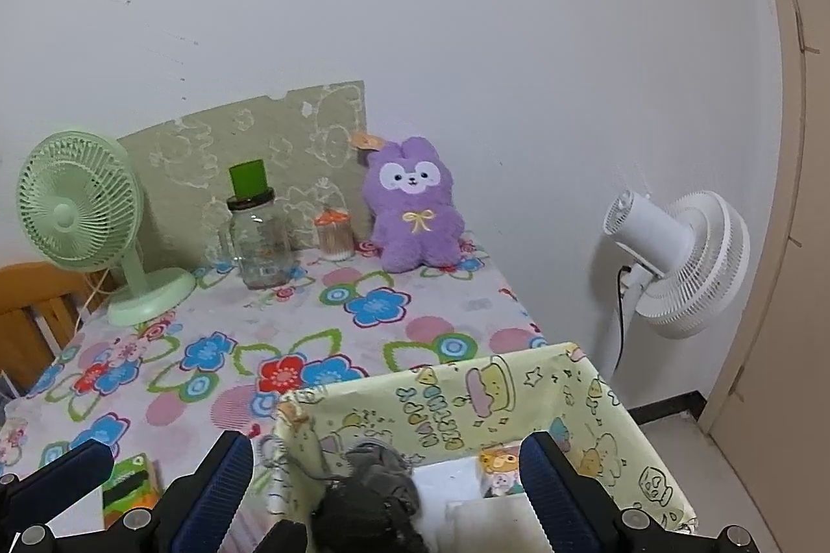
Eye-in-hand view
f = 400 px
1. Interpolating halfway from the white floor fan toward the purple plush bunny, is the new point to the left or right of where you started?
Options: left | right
left
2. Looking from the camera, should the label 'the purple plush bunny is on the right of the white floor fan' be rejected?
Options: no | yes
yes
